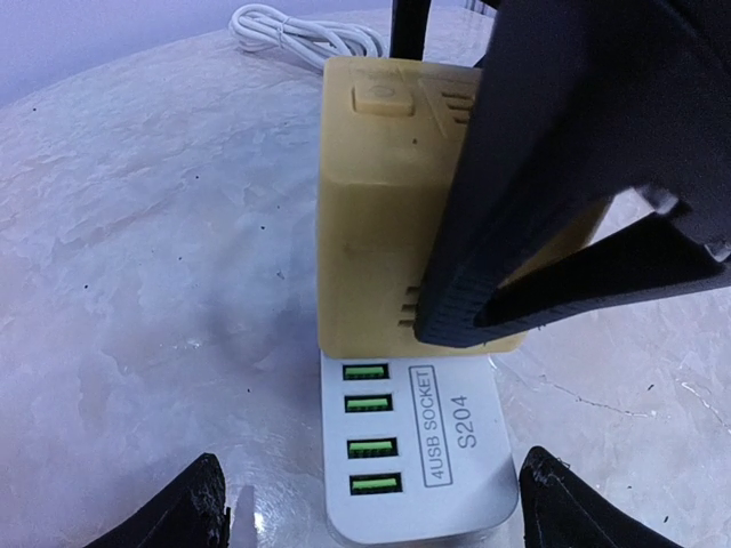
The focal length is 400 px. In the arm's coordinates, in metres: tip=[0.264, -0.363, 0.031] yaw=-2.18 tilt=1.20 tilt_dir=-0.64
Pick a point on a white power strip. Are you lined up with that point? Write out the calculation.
White power strip: pixel (419, 468)
Going straight down, the gripper lands at: (371, 474)
Gap right in the picture: about 0.012 m
Gap up in the picture: about 0.001 m
Picture right, in the arm's axes = (cos(yaw), sin(yaw)) = (cos(-2.18), sin(-2.18)) = (-0.572, -0.820)
Picture up, in the arm's axes = (-sin(yaw), cos(yaw)) = (0.820, -0.572)
Move = gap right * picture right + gap up * picture up = 0.012 * (-0.572, -0.820) + 0.001 * (0.820, -0.572) = (-0.006, -0.010) m
Goal = tip + move = (0.264, -0.363) + (-0.006, -0.010) = (0.258, -0.373) m
Distance to move = sqrt((-0.006)^2 + (-0.010)^2) = 0.012 m
Lined up (within 0.02 m)? 0.012 < 0.02, so yes
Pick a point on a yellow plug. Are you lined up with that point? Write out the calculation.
Yellow plug: pixel (394, 113)
Going straight down, the gripper lands at: (371, 474)
Gap right in the picture: about 0.000 m
Gap up in the picture: about 0.049 m
Picture right, in the arm's axes = (cos(yaw), sin(yaw)) = (cos(-2.18), sin(-2.18)) = (-0.572, -0.820)
Picture up, in the arm's axes = (-sin(yaw), cos(yaw)) = (0.820, -0.572)
Move = gap right * picture right + gap up * picture up = 0.000 * (-0.572, -0.820) + 0.049 * (0.820, -0.572) = (0.040, -0.028) m
Goal = tip + move = (0.264, -0.363) + (0.040, -0.028) = (0.304, -0.391) m
Distance to move = sqrt(0.040^2 + (-0.028)^2) = 0.049 m
Lined up (within 0.02 m)? 0.049 >= 0.02, so no
